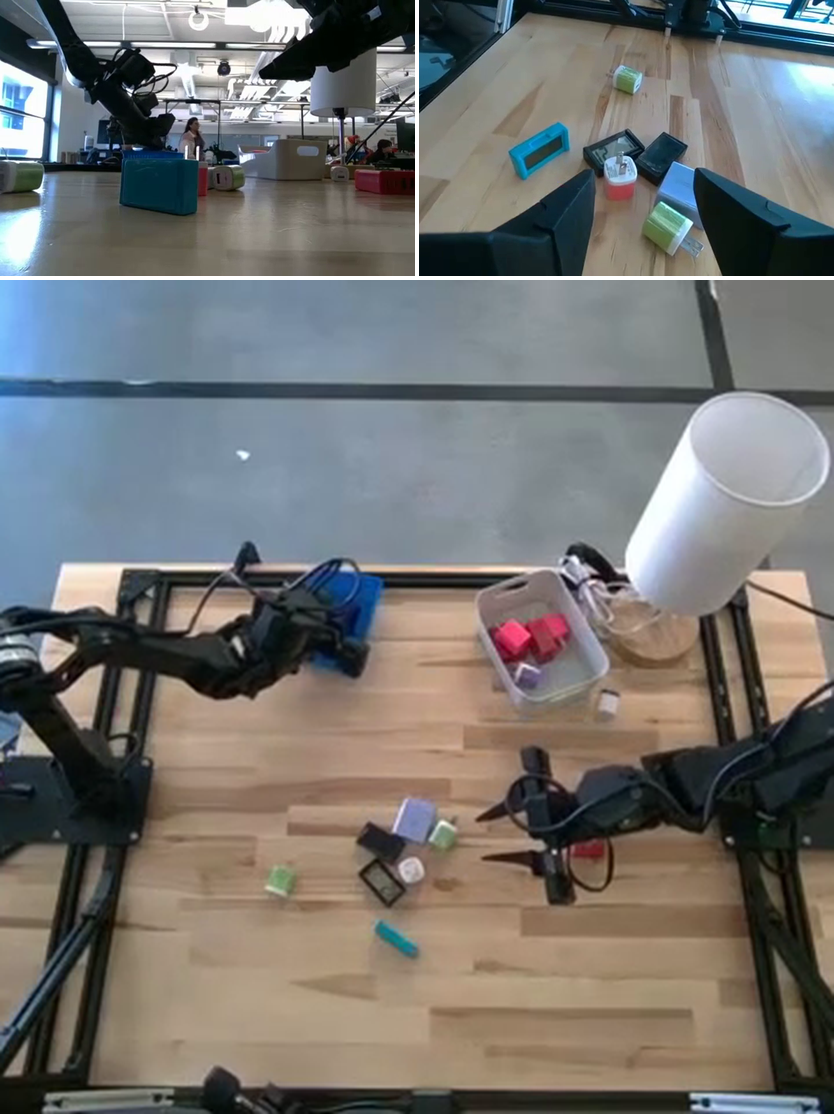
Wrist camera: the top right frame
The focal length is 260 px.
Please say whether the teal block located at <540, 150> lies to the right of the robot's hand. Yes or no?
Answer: no
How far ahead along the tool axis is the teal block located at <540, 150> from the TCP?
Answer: The teal block located at <540, 150> is 5.7 inches ahead.
